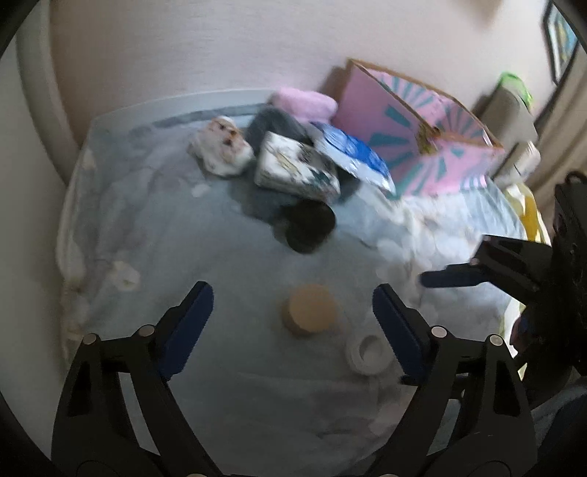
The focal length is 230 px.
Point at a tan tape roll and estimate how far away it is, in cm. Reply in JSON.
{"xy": [310, 310], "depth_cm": 15.7}
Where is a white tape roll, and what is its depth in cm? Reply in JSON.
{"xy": [368, 354], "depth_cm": 15.7}
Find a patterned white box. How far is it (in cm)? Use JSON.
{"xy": [294, 168], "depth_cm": 17.7}
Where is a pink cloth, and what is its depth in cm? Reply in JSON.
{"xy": [304, 102], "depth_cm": 25.3}
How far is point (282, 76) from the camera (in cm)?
24.5
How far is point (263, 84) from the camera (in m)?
0.248
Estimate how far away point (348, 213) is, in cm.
23.1
